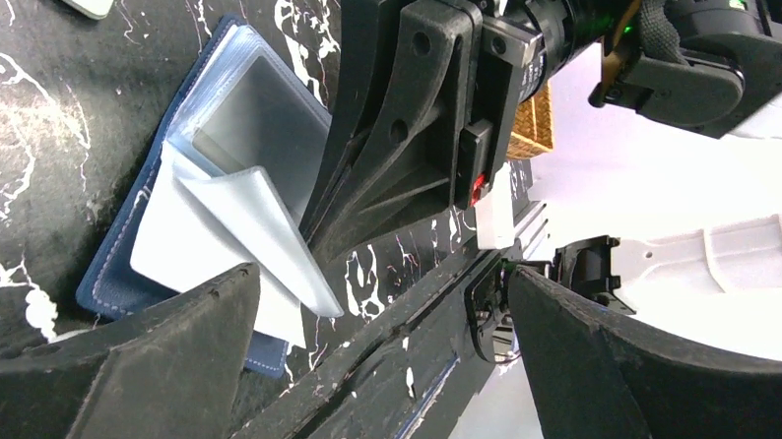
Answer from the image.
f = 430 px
the card holder at (102, 291) distance from fingertips: 0.100 m
